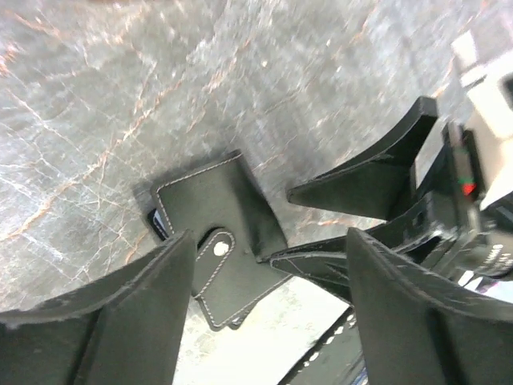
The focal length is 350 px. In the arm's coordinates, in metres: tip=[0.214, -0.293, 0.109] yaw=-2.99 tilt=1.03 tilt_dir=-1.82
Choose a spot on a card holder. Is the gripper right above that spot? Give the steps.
Card holder: at (209, 208)
Where the gripper would land: (200, 226)
Offset right in the picture ≈ 0.007 m
Offset up in the picture ≈ 0.011 m
Picture right, in the arm's axes = (cos(yaw), sin(yaw)) = (cos(-2.99), sin(-2.99)) = (-0.989, -0.151)
Picture up, in the arm's axes = (-sin(yaw), cos(yaw)) = (0.151, -0.989)
Move = offset right * picture right + offset up * picture up = 0.007 * (-0.989, -0.151) + 0.011 * (0.151, -0.989) = (-0.005, -0.012) m
Target = tip + move = (0.214, -0.293) + (-0.005, -0.012) = (0.209, -0.305) m
Length of the move = sqrt((-0.005)^2 + (-0.012)^2) = 0.013 m
Lined up (within 0.02 m)? 0.013 < 0.02, so yes
